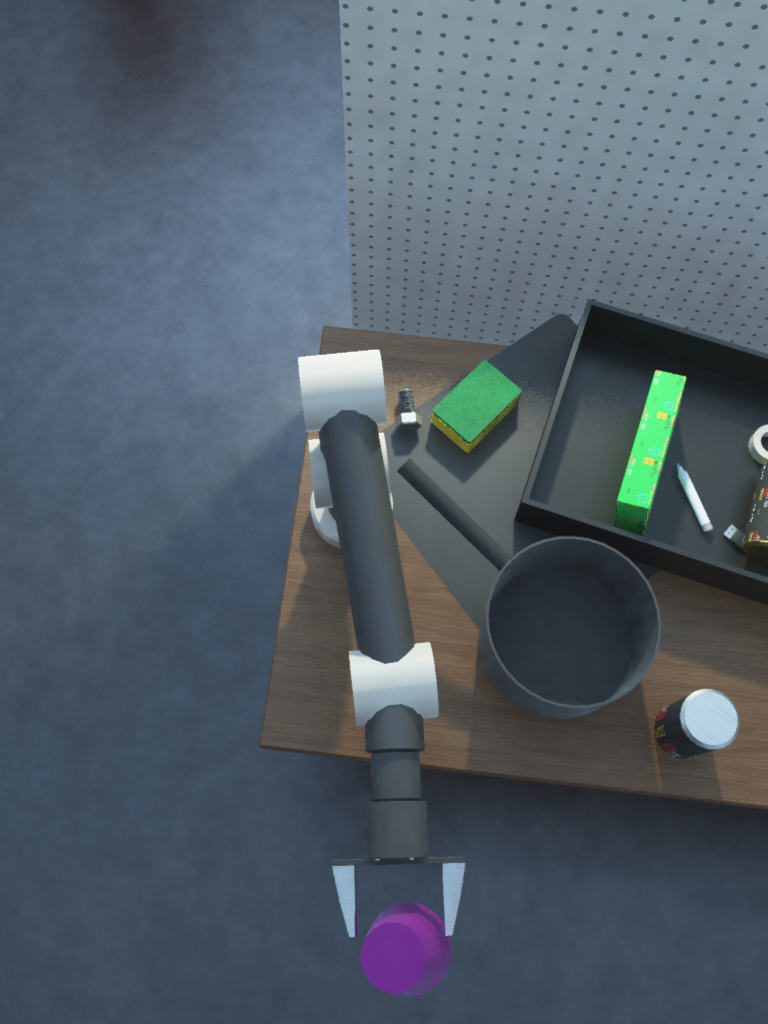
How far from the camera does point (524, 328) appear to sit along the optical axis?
1.985 metres

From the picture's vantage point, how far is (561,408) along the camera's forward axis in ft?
4.537

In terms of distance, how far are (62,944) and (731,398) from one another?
4.837ft

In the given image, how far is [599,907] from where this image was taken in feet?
6.174

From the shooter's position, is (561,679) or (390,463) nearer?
(561,679)

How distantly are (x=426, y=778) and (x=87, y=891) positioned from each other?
65.3cm

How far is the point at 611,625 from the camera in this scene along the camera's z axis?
50.72 inches

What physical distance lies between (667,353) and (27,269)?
1.513m

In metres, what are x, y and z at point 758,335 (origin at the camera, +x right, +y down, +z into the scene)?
(0.693, -0.327, 1.909)

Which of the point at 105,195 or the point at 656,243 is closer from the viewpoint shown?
the point at 656,243

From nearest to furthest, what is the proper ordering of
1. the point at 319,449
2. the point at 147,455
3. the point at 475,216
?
the point at 319,449 → the point at 475,216 → the point at 147,455

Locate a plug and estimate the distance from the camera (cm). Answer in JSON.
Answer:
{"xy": [734, 536], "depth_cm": 132.1}

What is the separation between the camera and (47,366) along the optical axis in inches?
87.31

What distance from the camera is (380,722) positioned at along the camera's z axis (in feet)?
3.470

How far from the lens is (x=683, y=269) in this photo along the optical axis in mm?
1736

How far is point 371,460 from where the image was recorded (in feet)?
3.547

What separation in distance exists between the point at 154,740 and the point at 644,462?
1150mm

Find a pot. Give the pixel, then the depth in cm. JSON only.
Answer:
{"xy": [558, 617], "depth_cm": 129.1}

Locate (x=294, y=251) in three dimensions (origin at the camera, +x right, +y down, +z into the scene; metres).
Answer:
(-0.201, -0.584, 2.314)
